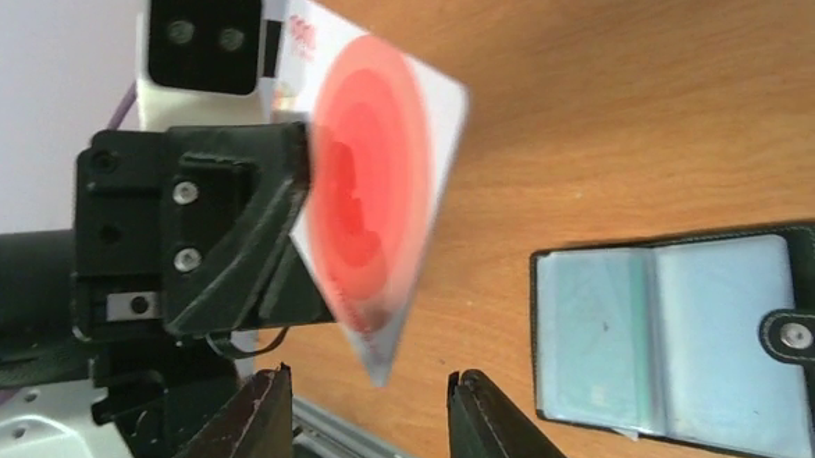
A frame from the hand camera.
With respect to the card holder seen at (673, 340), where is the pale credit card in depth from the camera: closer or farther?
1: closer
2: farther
1
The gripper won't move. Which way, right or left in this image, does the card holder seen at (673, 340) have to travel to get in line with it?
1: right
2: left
2
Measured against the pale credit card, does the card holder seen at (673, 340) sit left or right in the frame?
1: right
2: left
1
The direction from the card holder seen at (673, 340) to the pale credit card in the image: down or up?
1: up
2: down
1
